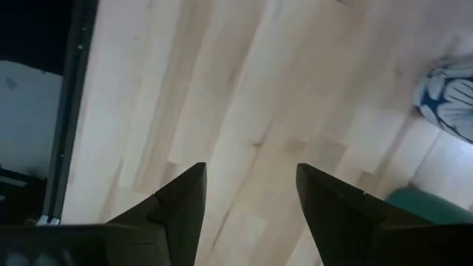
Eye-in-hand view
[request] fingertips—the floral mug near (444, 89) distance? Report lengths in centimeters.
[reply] The floral mug near (444, 89) is 19.6 cm away.
